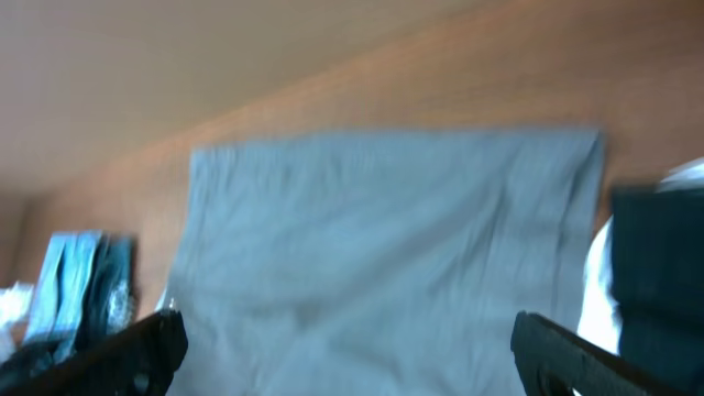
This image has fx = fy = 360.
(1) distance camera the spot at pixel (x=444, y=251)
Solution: Roughly 33.8 cm.
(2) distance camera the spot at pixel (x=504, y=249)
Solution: Roughly 31.3 cm.
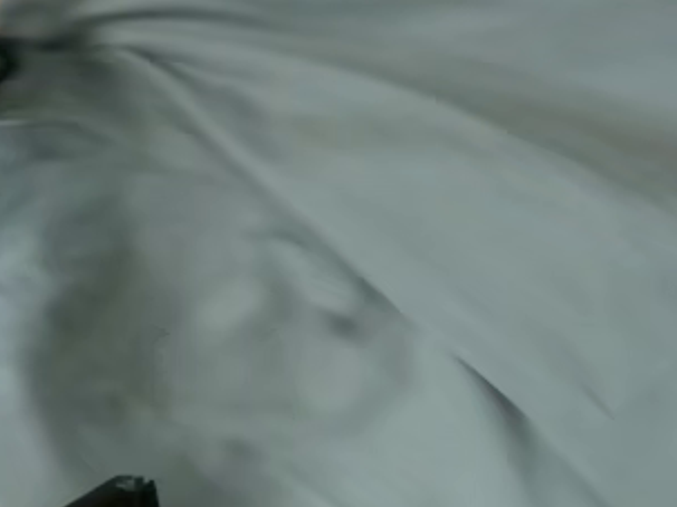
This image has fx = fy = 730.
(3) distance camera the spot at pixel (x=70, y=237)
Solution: Roughly 44.9 cm.
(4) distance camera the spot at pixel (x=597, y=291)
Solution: Roughly 31.8 cm.
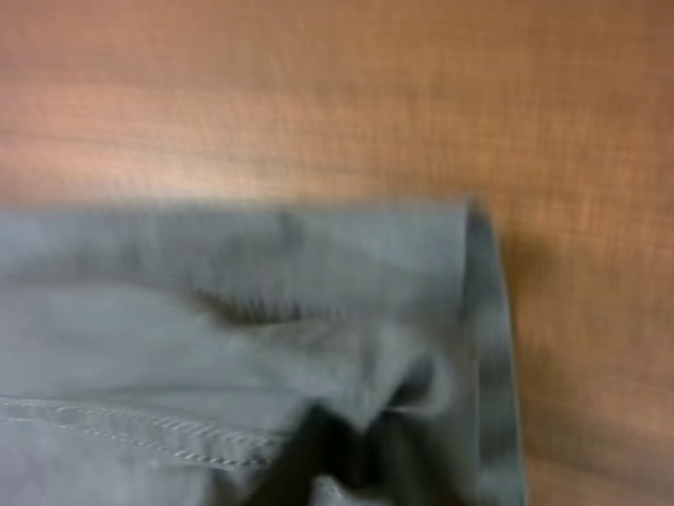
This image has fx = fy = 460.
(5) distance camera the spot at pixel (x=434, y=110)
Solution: Roughly 14.6 cm.
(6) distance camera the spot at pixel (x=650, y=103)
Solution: Roughly 12.6 cm.
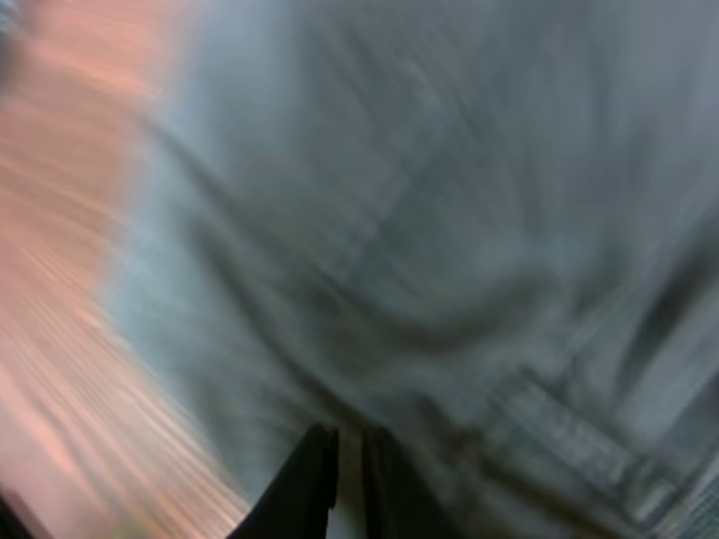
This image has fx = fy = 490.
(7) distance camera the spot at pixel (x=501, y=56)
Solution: Roughly 17.4 cm.
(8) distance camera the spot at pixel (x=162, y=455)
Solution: Roughly 28.3 cm.
